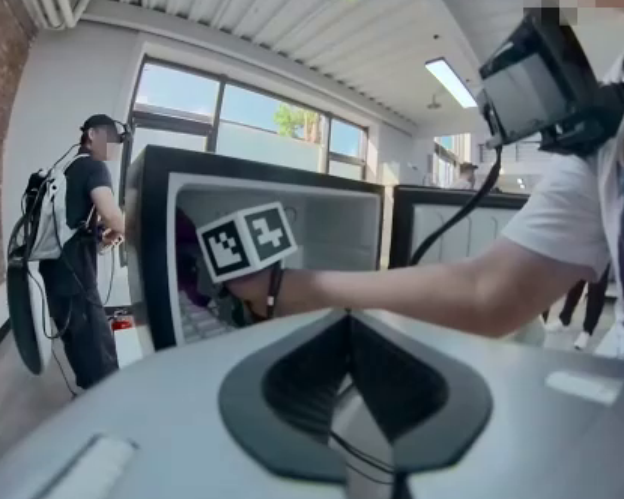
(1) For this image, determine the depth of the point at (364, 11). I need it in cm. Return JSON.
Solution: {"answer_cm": 120.8}
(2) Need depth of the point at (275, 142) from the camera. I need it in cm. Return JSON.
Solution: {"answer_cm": 278.6}
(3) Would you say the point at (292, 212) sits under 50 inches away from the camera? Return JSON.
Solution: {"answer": true}
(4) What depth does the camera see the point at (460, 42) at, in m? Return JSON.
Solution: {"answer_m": 1.159}
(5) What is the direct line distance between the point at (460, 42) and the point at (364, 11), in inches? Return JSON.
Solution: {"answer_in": 36.0}
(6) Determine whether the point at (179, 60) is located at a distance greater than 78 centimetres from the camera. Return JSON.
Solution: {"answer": true}
